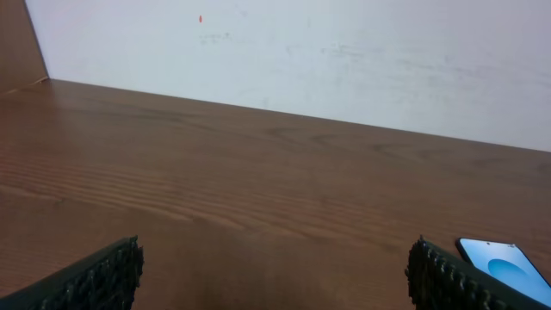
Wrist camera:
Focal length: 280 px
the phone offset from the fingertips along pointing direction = 16.4 cm.
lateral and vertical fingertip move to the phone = Right 25.4 cm, then down 17.4 cm.
